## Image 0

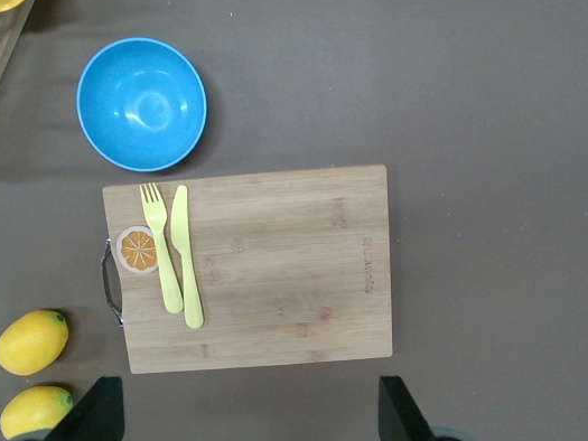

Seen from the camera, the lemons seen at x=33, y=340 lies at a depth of 485 mm.
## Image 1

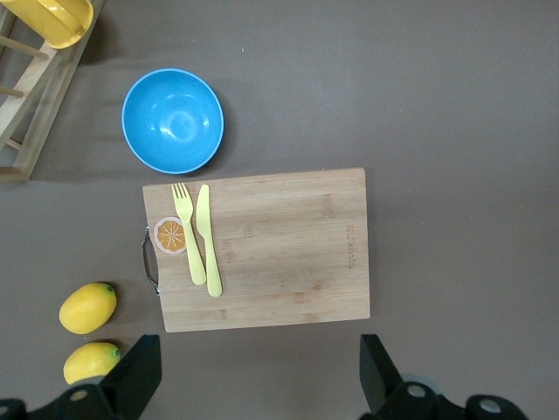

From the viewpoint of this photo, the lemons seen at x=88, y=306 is 494 mm away.
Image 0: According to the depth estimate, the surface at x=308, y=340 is 534 mm from the camera.
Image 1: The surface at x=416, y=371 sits 564 mm from the camera.
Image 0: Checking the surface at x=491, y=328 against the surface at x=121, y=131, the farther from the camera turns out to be the surface at x=491, y=328.
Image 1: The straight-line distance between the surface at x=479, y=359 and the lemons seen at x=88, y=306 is 627 mm.
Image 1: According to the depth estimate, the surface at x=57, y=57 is 437 mm from the camera.
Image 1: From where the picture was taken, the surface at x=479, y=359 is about 560 mm away.
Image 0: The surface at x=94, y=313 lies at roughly 534 mm from the camera.
